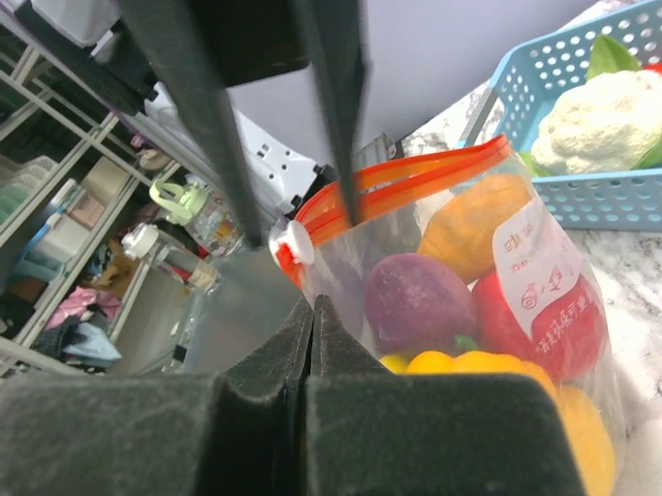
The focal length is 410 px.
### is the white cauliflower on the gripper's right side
Yep.

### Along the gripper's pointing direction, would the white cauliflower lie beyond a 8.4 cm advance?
Yep.

